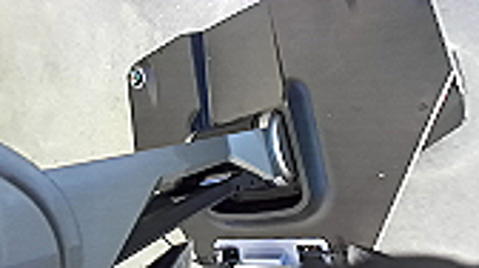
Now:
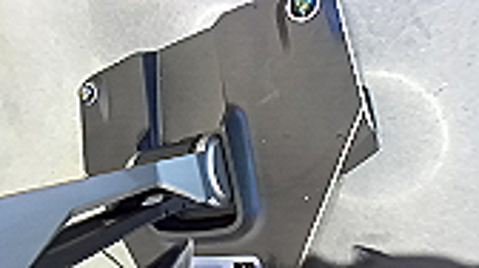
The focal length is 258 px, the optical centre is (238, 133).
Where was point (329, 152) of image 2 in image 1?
[411, 124]
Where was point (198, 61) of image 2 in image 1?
[248, 37]
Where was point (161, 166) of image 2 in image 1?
[231, 139]
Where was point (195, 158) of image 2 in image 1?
[260, 133]
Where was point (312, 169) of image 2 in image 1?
[389, 144]
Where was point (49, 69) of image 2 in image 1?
[94, 61]
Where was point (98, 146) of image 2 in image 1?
[148, 130]
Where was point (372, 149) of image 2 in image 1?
[457, 122]
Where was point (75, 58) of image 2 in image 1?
[118, 48]
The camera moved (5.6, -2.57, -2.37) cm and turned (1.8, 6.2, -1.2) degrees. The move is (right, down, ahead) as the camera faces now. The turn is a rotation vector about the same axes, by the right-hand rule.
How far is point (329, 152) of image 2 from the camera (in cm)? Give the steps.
Same point in image 1: (411, 124)
Lens distortion: small
Without the rotation = (411, 124) rotated by (-1.8, -6.2, 1.2) degrees = (373, 136)
Parallax in x = 373 - 329 = 44 px
Pixels from centre = 373 - 238 = 135 px
Depth = (focal length · move right - pixels from centre · move ahead) / parallax = (258 · 5.6 - 135 · (-2.37)) / 44 = (1444.8 - (-319.95)) / 44 = 1764.75 / 44 = 40.1 cm
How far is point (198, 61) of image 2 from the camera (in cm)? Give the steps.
Same point in image 1: (248, 37)
Lens distortion: small
Without the rotation = (248, 37) rotated by (-1.8, -6.2, 1.2) degrees = (222, 46)
Parallax in x = 222 - 198 = 24 px
Pixels from centre = 222 - 238 = -16 px
Depth = (focal length · move right - pixels from centre · move ahead) / parallax = (258 · 5.6 - (-16) · (-2.37)) / 24 = (1444.8 - 37.92) / 24 = 1406.88 / 24 = 58.6 cm
